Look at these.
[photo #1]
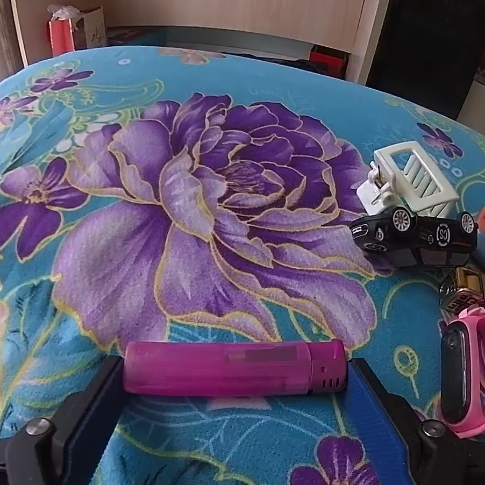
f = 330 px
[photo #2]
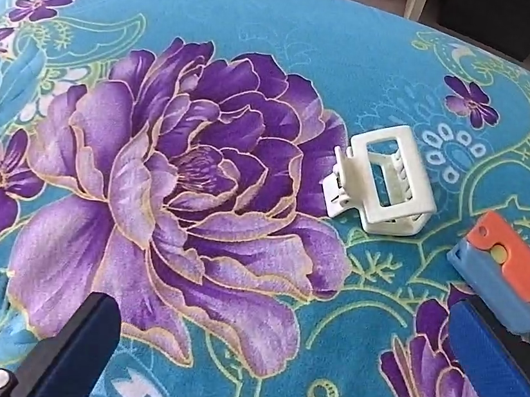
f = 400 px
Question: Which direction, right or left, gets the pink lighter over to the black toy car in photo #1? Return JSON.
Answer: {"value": "right"}

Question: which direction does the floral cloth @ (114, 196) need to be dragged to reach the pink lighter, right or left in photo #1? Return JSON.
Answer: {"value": "right"}

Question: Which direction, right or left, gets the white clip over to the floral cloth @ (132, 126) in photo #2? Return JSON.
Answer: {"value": "left"}

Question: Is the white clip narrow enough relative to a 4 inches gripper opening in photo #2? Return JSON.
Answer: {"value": true}

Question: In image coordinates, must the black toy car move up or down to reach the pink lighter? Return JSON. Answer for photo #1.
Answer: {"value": "down"}

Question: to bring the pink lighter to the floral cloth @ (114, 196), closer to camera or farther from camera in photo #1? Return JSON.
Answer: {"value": "farther"}

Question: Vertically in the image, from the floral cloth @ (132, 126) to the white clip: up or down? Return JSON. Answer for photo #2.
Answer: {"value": "down"}

